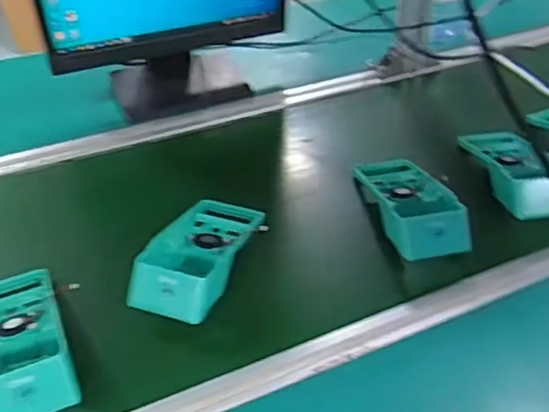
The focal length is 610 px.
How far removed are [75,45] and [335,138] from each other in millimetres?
455

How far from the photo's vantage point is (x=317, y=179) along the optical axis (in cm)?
110.8

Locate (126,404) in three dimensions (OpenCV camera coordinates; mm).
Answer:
(-134, 180, 554)

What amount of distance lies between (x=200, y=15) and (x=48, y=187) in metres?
0.354

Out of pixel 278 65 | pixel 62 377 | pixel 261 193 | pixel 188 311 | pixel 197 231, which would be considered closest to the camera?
pixel 62 377

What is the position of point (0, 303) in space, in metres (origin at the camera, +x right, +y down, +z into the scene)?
(-0.275, 0.098, 0.618)

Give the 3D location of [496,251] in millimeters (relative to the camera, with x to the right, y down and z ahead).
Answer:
(279, 57, 763)

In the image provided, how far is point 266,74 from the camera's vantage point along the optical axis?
1.016 m

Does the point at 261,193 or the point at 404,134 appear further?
the point at 404,134

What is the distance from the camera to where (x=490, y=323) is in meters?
0.600

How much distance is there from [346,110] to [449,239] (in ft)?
1.491

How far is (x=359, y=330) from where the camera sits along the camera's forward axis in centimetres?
61.7

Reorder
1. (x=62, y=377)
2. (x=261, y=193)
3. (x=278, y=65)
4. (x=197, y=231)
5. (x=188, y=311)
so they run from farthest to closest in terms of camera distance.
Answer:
(x=278, y=65)
(x=261, y=193)
(x=197, y=231)
(x=188, y=311)
(x=62, y=377)

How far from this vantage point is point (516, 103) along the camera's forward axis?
91.5 centimetres

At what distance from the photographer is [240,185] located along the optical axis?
0.909m

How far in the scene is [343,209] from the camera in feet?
3.604

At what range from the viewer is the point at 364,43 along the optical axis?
991 millimetres

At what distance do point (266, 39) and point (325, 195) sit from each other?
0.965 ft

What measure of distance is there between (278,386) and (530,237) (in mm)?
367

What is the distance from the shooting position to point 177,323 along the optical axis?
59.9 cm

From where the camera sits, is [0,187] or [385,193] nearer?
[385,193]

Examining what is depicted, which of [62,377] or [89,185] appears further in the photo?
[89,185]

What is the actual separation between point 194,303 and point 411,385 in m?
0.219
